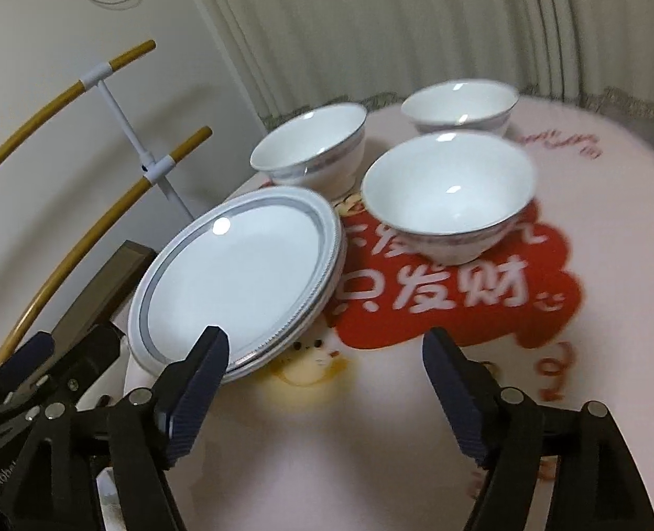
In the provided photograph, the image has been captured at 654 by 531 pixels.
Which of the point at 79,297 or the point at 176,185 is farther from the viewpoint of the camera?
the point at 176,185

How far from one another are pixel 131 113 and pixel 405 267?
1.524 meters

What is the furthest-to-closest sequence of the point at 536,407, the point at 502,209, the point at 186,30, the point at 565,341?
the point at 186,30 → the point at 502,209 → the point at 565,341 → the point at 536,407

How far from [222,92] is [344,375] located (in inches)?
69.78

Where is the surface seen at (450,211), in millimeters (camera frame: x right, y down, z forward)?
(96, -41, 235)

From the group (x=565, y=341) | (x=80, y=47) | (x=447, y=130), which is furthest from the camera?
(x=80, y=47)

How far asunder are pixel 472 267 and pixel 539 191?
0.342ft

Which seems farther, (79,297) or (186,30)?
(186,30)

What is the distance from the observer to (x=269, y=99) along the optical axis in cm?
146.0

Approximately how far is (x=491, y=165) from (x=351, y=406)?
0.615 ft

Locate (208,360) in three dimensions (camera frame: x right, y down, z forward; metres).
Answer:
(-0.036, 0.029, 0.091)

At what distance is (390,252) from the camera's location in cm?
24.8

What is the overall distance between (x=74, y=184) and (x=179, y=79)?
0.742 metres

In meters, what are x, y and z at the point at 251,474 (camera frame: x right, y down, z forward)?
(-0.045, 0.128, 0.164)

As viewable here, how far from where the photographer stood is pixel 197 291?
0.278 meters

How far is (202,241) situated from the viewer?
0.317 m

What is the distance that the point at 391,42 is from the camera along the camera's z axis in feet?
3.230

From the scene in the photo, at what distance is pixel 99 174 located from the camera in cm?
111.4

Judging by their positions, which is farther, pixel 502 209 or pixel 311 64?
pixel 311 64

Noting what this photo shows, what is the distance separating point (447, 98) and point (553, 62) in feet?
2.763

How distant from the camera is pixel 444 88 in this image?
300mm

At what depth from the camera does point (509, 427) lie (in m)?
0.061

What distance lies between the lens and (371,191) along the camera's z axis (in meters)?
0.215
